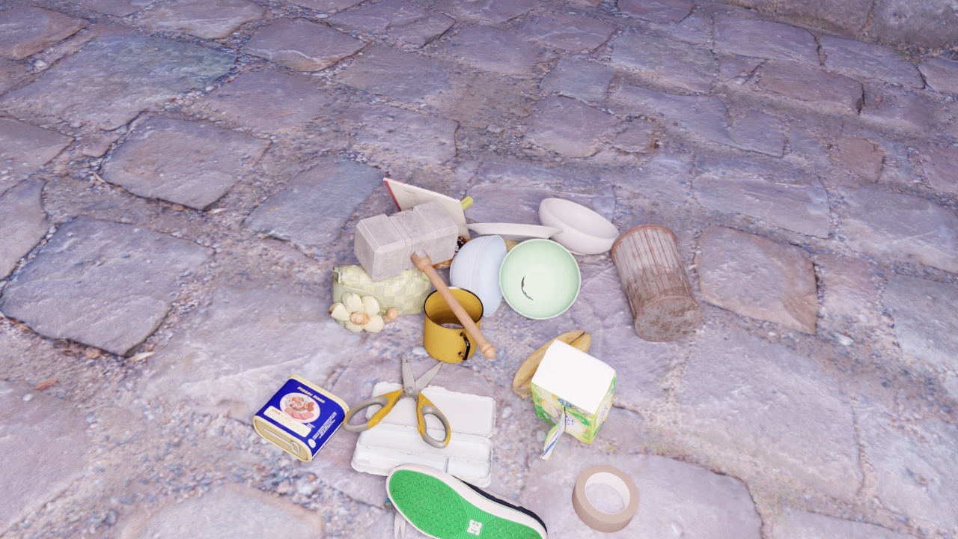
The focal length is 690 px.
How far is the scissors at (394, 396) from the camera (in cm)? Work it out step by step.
Edge pixels: (342, 426), (450, 426)
Actual span parallel to the image plane ~ 17.0 cm
Apparent span = 450 - 342 = 108 px
Depth = focal length * actual span / apparent span = 690 * 17.0 / 108 = 108.6 cm
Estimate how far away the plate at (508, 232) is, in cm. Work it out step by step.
Edge pixels: (466, 226), (560, 231)
Actual span parallel to the image plane ~ 17.9 cm
Apparent span = sqrt((560 - 466)**2 + (231 - 226)**2) = 94 px
Depth = focal length * actual span / apparent span = 690 * 17.9 / 94 = 131.4 cm
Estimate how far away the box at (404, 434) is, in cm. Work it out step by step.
Edge pixels: (358, 435), (493, 435)
Actual span parallel to the image plane ~ 20.8 cm
Apparent span = 493 - 358 = 135 px
Depth = focal length * actual span / apparent span = 690 * 20.8 / 135 = 106.3 cm
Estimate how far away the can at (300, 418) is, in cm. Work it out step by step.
Edge pixels: (323, 389), (276, 446)
Actual span parallel to the image plane ~ 11.3 cm
Apparent span = sqrt((323 - 276)**2 + (446 - 389)**2) = 74 px
Depth = focal length * actual span / apparent span = 690 * 11.3 / 74 = 105.4 cm
